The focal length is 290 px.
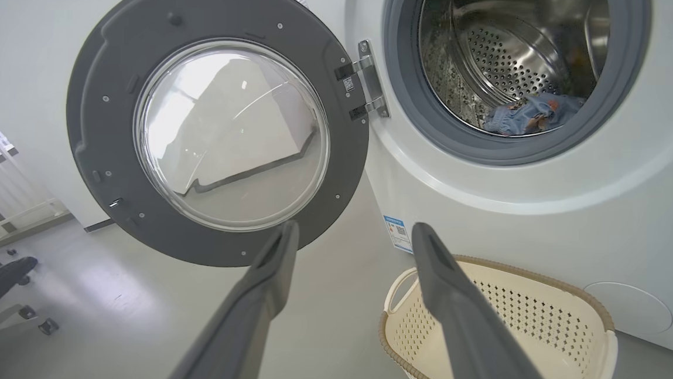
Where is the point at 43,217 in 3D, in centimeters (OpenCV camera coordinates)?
(-234.7, 22.4, 227.9)

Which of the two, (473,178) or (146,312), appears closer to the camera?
(473,178)

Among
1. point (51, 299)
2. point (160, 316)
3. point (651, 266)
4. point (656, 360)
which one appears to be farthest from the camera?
point (51, 299)

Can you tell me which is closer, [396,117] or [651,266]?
[651,266]

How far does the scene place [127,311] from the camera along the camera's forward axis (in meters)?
0.988

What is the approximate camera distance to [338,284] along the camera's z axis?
2.428 ft

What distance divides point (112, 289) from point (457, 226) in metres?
1.322

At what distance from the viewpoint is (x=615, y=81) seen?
261 millimetres

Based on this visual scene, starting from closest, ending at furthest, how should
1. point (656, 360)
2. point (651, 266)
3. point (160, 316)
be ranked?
point (651, 266)
point (656, 360)
point (160, 316)

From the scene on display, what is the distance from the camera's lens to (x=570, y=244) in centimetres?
37.5

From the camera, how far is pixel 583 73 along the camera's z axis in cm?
54.1

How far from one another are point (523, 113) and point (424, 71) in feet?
0.568

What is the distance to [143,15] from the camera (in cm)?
35.2

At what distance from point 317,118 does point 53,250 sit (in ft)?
7.781

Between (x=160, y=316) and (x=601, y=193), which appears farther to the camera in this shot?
(x=160, y=316)

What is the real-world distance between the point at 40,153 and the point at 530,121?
92.06 inches

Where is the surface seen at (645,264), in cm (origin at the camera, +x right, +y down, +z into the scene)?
(36.7, 8.9, 31.4)

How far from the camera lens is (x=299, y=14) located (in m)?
0.405

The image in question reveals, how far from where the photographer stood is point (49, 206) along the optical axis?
222.8cm

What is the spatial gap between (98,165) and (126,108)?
3.55 inches

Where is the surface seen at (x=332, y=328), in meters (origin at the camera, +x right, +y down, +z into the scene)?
(-0.008, 0.303, 0.634)

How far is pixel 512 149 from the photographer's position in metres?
0.385

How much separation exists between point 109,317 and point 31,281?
1057mm
